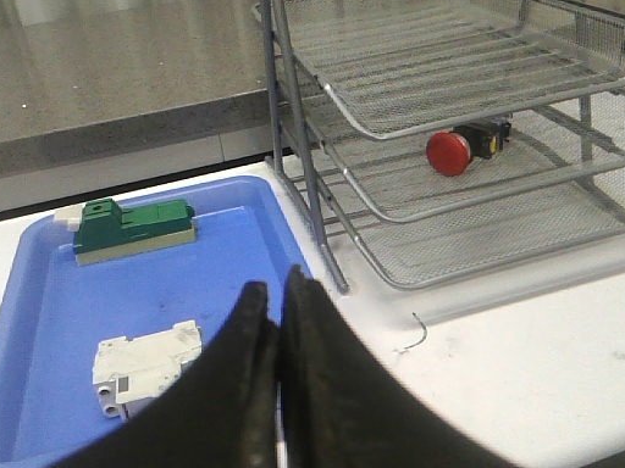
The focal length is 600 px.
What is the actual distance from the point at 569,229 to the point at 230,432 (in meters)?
0.546

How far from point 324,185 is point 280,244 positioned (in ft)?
0.221

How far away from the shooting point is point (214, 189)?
0.643 metres

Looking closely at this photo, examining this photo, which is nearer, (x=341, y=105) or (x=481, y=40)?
(x=341, y=105)

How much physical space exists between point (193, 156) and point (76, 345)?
300mm

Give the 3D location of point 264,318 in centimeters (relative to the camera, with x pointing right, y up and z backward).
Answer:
(-0.9, -1.5, -10.7)

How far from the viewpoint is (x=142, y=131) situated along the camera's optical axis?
68.7 centimetres

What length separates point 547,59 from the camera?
52.1cm

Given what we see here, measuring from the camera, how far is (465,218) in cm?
59.2

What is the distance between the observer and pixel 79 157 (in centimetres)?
68.2

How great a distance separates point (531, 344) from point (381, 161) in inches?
11.52

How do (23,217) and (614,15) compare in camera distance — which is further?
(23,217)

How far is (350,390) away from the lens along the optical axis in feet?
0.259

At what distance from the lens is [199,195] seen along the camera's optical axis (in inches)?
25.26

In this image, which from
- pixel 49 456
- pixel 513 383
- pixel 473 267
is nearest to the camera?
pixel 49 456

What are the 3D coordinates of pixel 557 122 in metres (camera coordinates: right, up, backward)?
(0.237, 0.109, -0.588)

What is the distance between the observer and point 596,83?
467 mm

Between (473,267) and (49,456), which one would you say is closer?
(49,456)

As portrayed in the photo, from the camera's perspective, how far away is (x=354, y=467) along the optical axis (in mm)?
64

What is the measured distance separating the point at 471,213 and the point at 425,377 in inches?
8.28

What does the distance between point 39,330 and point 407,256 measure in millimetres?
329

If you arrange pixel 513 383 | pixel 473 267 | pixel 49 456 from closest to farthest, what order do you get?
pixel 49 456
pixel 513 383
pixel 473 267

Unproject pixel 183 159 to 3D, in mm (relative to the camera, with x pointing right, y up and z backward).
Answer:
(-158, 92, -725)
